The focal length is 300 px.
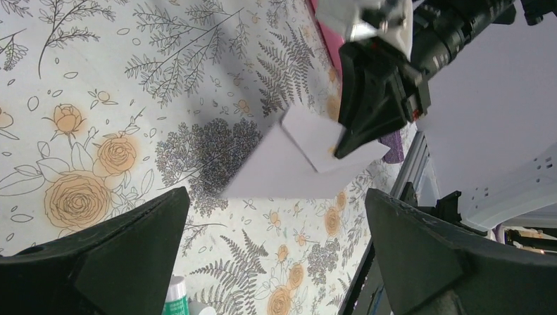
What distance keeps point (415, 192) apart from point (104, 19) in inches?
28.14

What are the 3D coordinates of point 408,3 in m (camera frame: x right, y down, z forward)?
(0.090, -0.107, 0.207)

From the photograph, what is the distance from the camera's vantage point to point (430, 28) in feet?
0.823

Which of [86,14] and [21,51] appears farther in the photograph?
[86,14]

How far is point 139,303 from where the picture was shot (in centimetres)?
9.8

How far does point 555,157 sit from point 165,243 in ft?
1.590

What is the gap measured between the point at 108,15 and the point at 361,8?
0.611ft

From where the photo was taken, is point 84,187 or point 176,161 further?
point 176,161

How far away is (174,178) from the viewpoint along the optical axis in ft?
0.847

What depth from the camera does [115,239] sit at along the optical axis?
8.4 cm

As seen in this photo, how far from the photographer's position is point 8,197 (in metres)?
0.176

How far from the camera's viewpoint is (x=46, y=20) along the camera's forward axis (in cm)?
19.8

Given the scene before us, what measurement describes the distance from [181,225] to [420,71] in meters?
0.215

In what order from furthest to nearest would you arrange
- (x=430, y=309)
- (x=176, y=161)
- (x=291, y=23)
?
(x=291, y=23), (x=176, y=161), (x=430, y=309)

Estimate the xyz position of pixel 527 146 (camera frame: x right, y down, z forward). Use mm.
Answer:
(613, -27, 735)

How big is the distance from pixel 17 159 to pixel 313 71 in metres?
0.354

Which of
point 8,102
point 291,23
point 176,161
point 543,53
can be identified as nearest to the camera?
point 8,102

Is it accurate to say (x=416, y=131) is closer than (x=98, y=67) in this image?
No

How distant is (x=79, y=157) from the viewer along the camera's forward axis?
0.674ft

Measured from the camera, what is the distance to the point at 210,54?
0.981 feet

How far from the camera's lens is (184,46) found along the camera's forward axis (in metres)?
0.277

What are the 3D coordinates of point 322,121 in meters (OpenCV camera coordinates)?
(0.039, -0.032, 0.271)

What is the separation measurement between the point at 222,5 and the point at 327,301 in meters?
0.392
